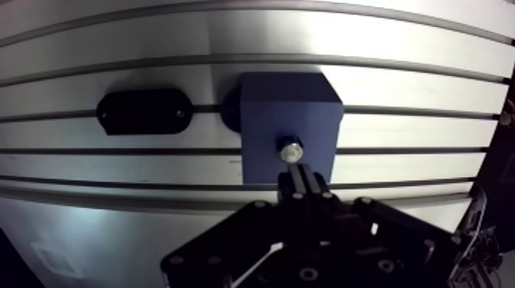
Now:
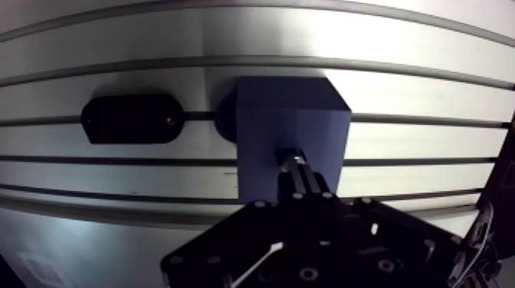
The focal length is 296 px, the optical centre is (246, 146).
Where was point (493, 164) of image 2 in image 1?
[484, 153]
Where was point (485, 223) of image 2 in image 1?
[479, 211]
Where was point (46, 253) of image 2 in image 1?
[59, 242]
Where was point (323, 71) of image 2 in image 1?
[320, 67]
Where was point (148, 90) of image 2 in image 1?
[159, 86]
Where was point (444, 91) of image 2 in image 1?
[434, 84]
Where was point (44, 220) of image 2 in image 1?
[58, 209]
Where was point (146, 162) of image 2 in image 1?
[157, 151]
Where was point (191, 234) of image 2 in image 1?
[199, 221]
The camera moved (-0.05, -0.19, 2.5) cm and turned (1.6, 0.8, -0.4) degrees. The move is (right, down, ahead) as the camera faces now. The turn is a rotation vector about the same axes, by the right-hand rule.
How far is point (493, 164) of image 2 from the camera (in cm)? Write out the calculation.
In image 1: (484, 153)
Lens distortion: too large to triangulate
Depth ≈ 28.3 cm
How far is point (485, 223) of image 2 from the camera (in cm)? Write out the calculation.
In image 1: (479, 211)
Lens distortion: too large to triangulate
Depth ≈ 31.9 cm
